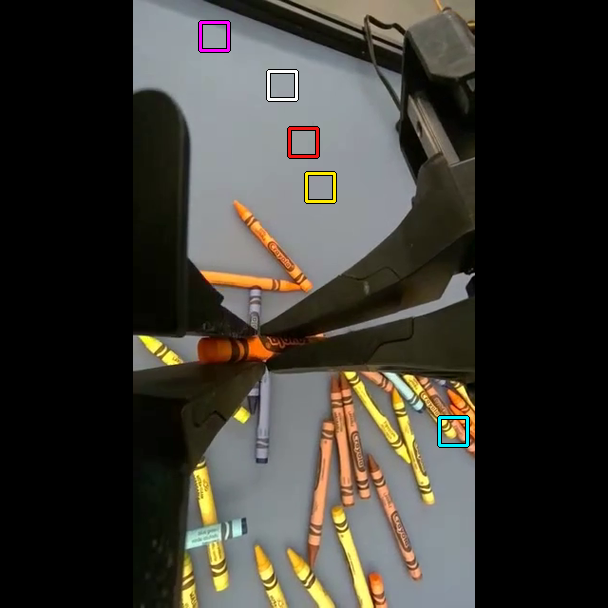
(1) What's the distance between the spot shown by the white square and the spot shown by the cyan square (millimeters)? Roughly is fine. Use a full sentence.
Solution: The spot shown by the cyan square lies at a distance from the spot shown by the white square of about 354 mm.
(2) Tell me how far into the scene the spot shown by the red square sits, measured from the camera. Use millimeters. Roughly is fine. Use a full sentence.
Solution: The spot shown by the red square has a depth from the camera of 287 mm.
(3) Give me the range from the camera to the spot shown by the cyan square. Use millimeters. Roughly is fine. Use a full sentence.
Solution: The camera depth at the spot shown by the cyan square is 260 mm.
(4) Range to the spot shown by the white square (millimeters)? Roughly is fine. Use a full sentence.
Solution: The spot shown by the white square has a depth from the camera of 295 mm.
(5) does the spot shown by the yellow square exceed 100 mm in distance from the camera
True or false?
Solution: true
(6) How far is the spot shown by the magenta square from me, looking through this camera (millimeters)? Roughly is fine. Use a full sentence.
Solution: The spot shown by the magenta square appears at a camera distance of 281 mm.
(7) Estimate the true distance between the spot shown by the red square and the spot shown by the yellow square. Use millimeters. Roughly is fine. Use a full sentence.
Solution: From the spot shown by the red square to the spot shown by the yellow square it is 47 mm.
